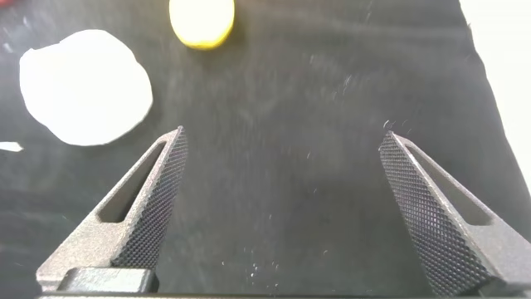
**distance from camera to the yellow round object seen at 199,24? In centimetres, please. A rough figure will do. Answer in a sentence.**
From where the picture was taken, the yellow round object seen at 199,24 is about 27 centimetres away.

